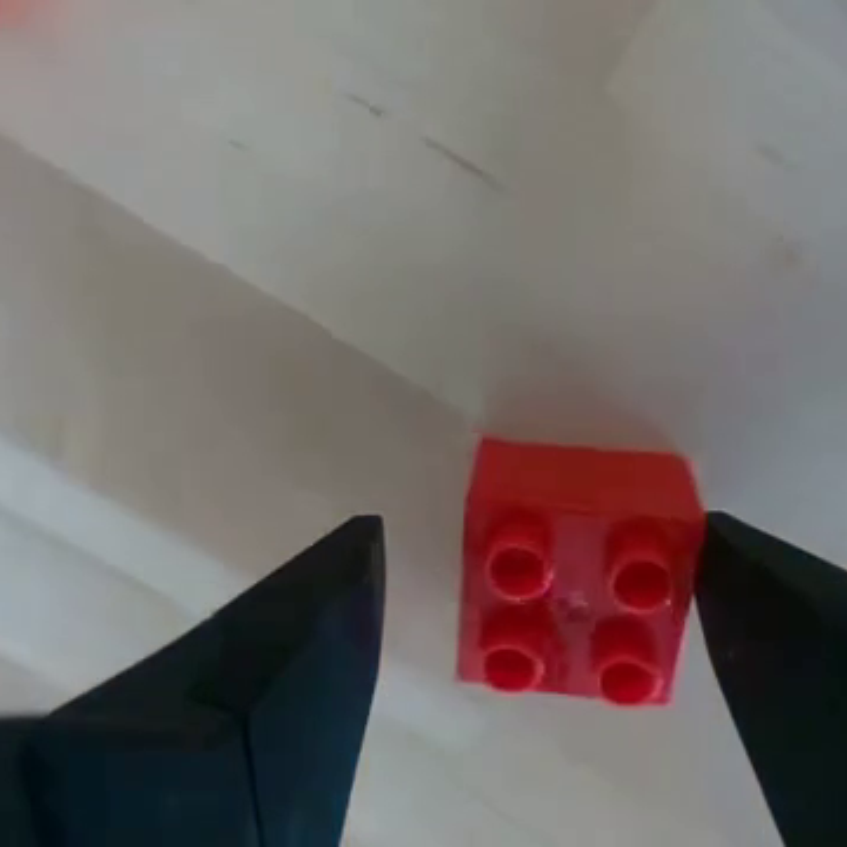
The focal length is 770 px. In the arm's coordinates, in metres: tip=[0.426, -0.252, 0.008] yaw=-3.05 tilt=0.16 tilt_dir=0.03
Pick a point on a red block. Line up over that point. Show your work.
Red block: at (584, 516)
Going straight down, the gripper lands at: (554, 549)
Offset right in the picture ≈ 0.004 m
Offset up in the picture ≈ 0.008 m
Picture right, in the arm's axes = (cos(yaw), sin(yaw)) = (cos(-3.05), sin(-3.05)) = (-0.996, -0.091)
Picture up, in the arm's axes = (-sin(yaw), cos(yaw)) = (0.091, -0.996)
Move = offset right × picture right + offset up × picture up = 0.004 × (-0.996, -0.091) + 0.008 × (0.091, -0.996) = (-0.003, -0.008) m
Target = tip + move = (0.426, -0.252) + (-0.003, -0.008) = (0.423, -0.260) m
Distance to move = √((-0.003)² + (-0.008)²) = 0.009 m
Lined up to begin with (within 0.02 m)? 0.009 < 0.02, so yes
